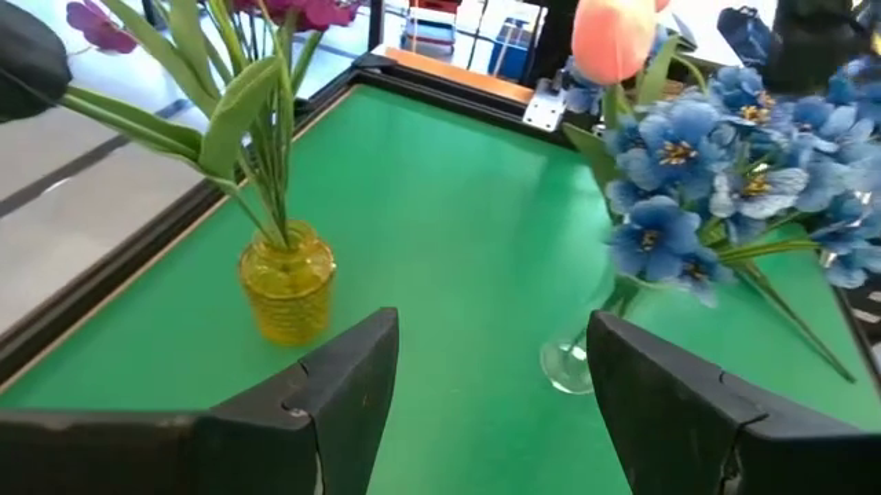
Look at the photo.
**If the two vertical halves of the frame changed places, would the leaf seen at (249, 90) be found to the left of the centre line?
[A] no [B] yes**
A

**If the robot grabbed at the view's centre and missed the leaf, which way should the next attempt move, right or left?
[A] right [B] left**
B

**Which would a lidar pulse from the camera bounce back from sooner: the leaf or the yellow vase?
[A] the yellow vase [B] the leaf**
B

**Select true or false: in the wrist camera view, the gripper is to the left of the yellow vase.
[A] true [B] false**
B

**Pushing it away from the image centre, which direction does the yellow vase go: left or right?
[A] right [B] left**
B

